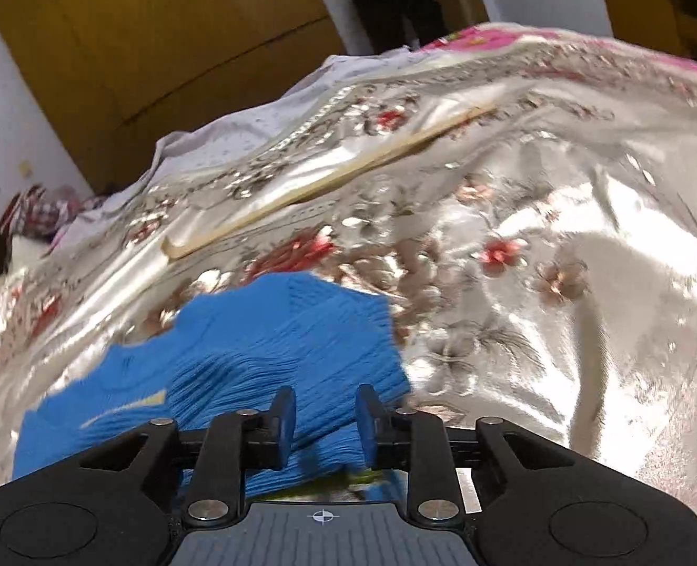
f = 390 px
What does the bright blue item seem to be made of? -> It seems to be made of a soft, ribbed knit fabric.
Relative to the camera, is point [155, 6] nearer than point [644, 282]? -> no
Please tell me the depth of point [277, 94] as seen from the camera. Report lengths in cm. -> 191.2 cm.
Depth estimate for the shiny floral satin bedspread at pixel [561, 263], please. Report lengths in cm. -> Around 21.7 cm.
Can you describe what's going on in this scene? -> A black two-fingered gripper is in front of a blue ribbed garment lying on a shiny, silvery cover with a floral pattern. A long tan stick with a curved end rests farther back, near some pale fabric. Brown panels and a light wall are visible in the background.
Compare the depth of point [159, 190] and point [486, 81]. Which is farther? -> I'd go with point [159, 190].
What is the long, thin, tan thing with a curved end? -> It looks like a slender wooden stick with a hooked tip, possibly a back scratcher.
